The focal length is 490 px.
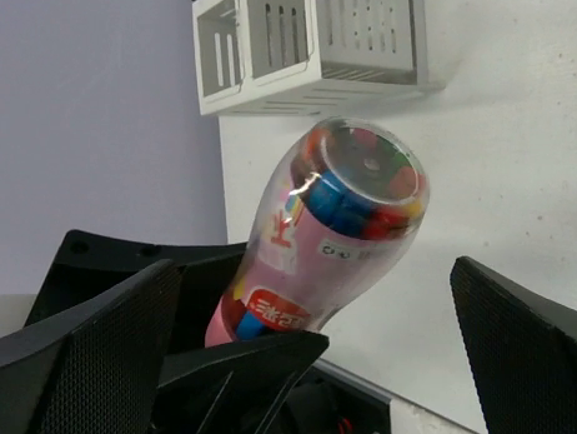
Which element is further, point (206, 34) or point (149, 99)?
point (149, 99)

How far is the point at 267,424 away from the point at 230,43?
0.369 meters

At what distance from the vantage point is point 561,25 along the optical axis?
0.308 m

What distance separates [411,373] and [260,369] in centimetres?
32.1

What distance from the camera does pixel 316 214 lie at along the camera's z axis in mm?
138

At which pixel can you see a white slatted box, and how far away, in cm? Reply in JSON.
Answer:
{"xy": [316, 13], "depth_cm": 31.4}

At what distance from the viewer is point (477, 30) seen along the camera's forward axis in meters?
0.359

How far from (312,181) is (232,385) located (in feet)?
0.304

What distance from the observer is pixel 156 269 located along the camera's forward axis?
138 mm

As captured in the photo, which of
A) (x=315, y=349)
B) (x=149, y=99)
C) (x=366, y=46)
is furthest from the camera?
(x=149, y=99)

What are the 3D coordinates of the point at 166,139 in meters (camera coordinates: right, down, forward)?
(-0.179, -0.114, 0.733)

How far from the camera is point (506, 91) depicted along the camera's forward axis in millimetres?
346

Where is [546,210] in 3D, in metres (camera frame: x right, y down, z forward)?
(0.181, -0.004, 0.333)

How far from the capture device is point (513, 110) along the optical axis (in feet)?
1.127

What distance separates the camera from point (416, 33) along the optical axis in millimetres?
391

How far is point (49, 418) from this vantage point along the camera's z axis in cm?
8.2

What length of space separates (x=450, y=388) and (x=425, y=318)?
6.3cm

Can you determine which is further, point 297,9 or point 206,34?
point 206,34
